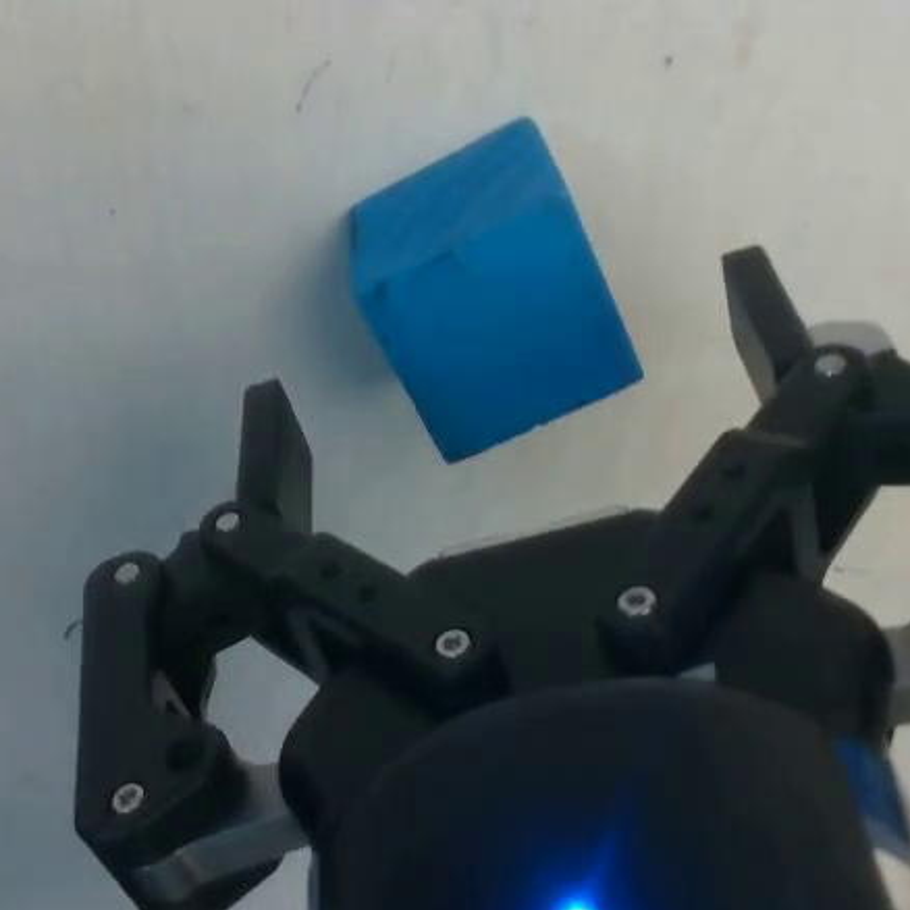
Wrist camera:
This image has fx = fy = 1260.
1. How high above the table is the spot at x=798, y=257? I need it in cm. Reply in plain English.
Measured up from the table, the spot at x=798, y=257 is at 0.0 centimetres.
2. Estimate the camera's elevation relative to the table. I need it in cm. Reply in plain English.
The camera is 30.0 centimetres above the table.
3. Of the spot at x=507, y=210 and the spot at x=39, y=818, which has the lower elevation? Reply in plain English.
The one that's lower is the spot at x=39, y=818.
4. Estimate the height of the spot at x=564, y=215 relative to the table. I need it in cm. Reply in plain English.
The spot at x=564, y=215 is 5.5 centimetres above the table.
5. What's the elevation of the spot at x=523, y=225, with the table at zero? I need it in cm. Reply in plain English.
Measured up from the table, the spot at x=523, y=225 is at 5.5 centimetres.
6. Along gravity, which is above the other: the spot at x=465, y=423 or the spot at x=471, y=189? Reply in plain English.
Of the spot at x=465, y=423 and the spot at x=471, y=189, the spot at x=465, y=423 is higher.
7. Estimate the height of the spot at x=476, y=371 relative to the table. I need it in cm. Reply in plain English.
The spot at x=476, y=371 is 5.5 centimetres above the table.
